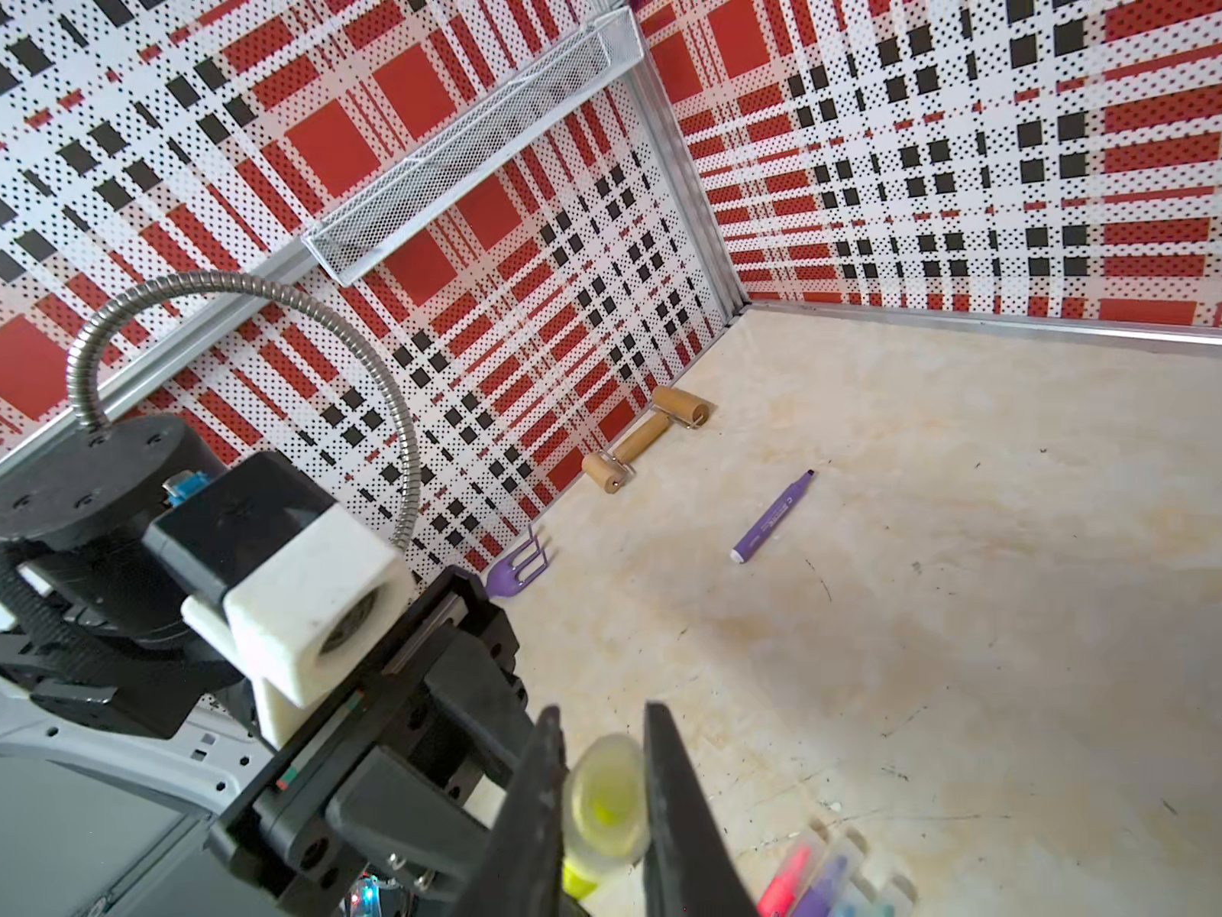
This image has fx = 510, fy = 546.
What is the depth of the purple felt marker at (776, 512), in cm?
53.1
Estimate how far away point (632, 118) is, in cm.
74.0
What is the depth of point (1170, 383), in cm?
41.9
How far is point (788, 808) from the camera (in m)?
0.357
